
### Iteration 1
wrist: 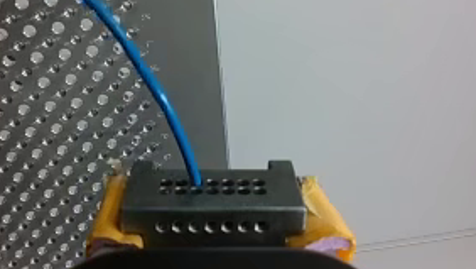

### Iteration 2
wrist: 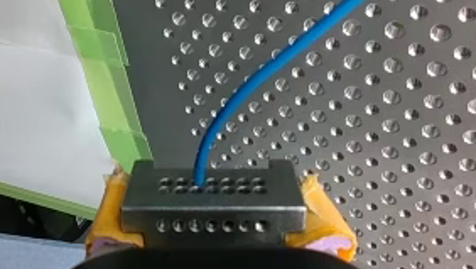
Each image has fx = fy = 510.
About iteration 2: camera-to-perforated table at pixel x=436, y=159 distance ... 11.5 inches
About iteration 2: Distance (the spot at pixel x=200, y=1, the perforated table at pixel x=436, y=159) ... 6.2 inches
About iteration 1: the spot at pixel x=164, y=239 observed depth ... 4.9 inches
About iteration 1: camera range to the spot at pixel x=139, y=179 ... 5.2 inches
